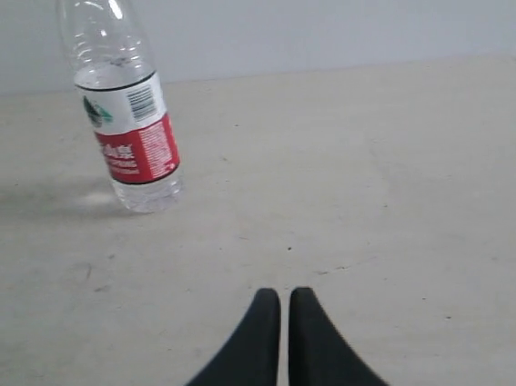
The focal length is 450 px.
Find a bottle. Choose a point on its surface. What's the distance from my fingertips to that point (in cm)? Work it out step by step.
Where the fingertips would meet: pixel (287, 317), depth ≈ 12.0 cm
Bottle: pixel (128, 119), depth ≈ 36.2 cm
Forward = object depth − fingertip depth = 36.2 − 12.0 = 24.2 cm
Right of the fingertips ≈ -12.9 cm
Down from the fingertips ≈ -9.6 cm
Distance = √(forward² + right² + down²) = √(24.2² + (-12.9)² + (-9.6)²) = 29.1 cm
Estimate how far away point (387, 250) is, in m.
0.360
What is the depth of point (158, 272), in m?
0.358
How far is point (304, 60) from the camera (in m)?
0.644
